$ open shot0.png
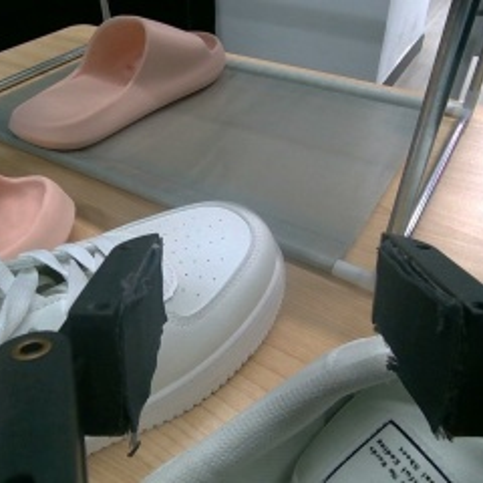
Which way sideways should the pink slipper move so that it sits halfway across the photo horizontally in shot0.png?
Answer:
right
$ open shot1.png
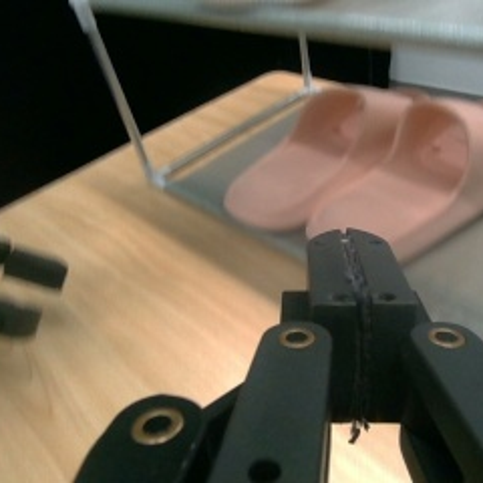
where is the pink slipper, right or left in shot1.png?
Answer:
right
